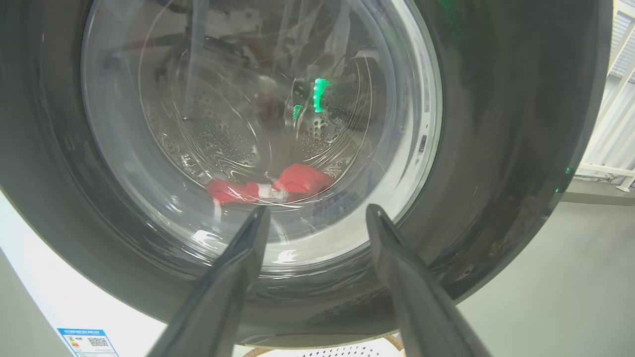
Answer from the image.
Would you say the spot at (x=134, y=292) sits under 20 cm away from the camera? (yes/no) No.
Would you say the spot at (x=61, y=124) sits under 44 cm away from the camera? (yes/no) Yes.
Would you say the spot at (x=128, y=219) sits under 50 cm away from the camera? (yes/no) Yes.
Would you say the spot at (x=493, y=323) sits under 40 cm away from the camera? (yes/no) No.
